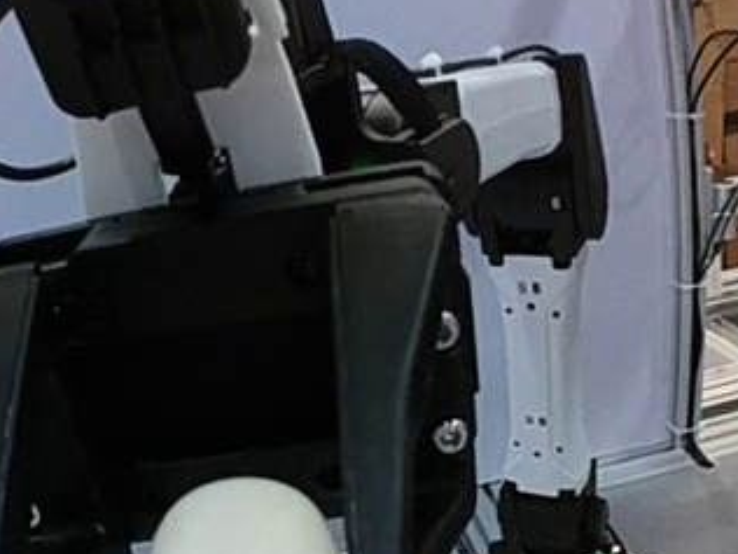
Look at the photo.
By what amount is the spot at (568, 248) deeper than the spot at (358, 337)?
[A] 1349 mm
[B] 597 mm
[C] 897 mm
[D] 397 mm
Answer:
[D] 397 mm
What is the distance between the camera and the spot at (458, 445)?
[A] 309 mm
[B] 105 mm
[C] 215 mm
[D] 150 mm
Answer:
[D] 150 mm
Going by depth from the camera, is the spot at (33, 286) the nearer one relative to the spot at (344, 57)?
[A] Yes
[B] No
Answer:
[A] Yes
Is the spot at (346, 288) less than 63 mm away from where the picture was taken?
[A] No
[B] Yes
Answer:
[A] No
